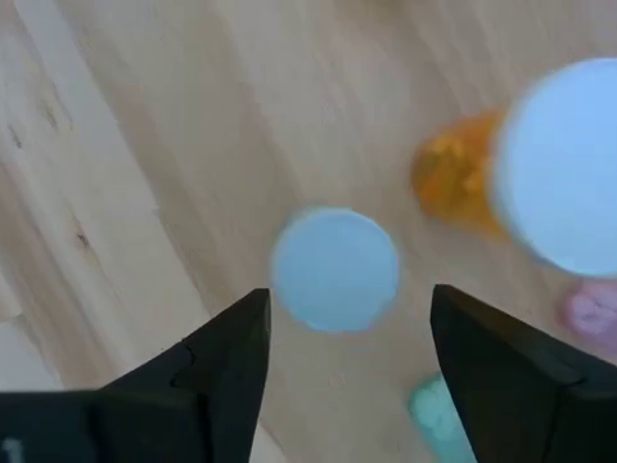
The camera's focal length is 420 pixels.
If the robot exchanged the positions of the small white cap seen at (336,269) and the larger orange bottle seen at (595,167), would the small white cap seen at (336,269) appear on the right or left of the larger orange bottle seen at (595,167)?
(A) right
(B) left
(A)
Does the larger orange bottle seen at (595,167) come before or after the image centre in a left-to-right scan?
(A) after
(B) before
(A)
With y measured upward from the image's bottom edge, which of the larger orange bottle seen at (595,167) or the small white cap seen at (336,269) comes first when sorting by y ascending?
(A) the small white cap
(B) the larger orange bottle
(A)
